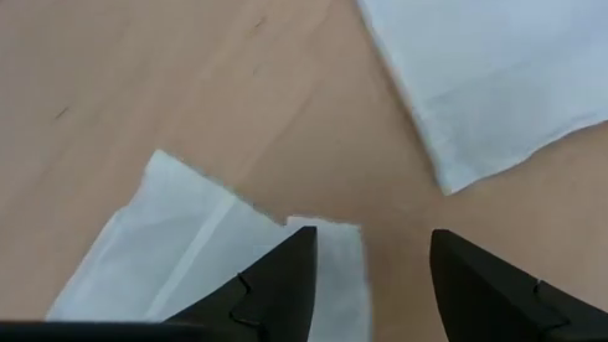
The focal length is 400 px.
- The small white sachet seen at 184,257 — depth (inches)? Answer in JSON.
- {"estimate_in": 4.6}
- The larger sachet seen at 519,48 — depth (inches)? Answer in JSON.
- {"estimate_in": 4.5}
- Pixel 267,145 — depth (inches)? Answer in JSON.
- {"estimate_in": 4.7}
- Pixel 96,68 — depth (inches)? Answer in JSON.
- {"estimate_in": 5.0}
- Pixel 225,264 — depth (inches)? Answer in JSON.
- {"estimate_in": 4.6}
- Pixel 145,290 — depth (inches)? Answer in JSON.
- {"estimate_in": 4.6}
